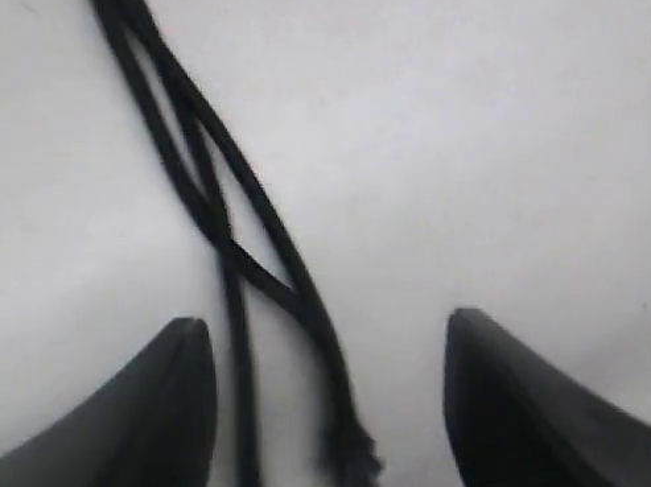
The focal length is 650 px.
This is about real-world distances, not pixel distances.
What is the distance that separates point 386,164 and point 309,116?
0.106ft

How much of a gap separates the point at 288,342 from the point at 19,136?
10.9 cm

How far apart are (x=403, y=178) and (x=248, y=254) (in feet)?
0.20

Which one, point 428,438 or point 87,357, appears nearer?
point 87,357

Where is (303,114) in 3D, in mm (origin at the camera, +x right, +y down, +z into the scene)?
(-8, -45, 226)

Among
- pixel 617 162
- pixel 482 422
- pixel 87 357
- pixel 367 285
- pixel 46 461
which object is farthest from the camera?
pixel 617 162

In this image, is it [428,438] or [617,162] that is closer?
[428,438]

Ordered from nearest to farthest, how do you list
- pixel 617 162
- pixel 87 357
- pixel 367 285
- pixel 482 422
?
pixel 482 422 → pixel 87 357 → pixel 367 285 → pixel 617 162

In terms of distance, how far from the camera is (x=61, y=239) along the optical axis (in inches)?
8.12

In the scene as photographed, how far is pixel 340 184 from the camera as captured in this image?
0.750ft

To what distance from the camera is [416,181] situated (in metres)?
0.24

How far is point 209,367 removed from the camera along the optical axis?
11.5cm

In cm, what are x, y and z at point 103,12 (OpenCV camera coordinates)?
(-7.1, -7.4, 20.5)

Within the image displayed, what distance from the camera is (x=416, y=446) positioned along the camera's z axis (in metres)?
0.23

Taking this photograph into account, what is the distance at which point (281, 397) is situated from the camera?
0.22 metres

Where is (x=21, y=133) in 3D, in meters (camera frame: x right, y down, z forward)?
(-0.095, -0.034, 0.204)

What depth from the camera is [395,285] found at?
23.3 cm

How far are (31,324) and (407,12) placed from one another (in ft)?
0.55

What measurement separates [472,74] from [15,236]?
16.8 centimetres

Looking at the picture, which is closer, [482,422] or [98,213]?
[482,422]

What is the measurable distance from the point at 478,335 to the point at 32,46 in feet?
0.56

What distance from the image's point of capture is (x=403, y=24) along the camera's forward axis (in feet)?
0.77

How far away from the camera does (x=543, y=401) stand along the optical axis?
8.3cm
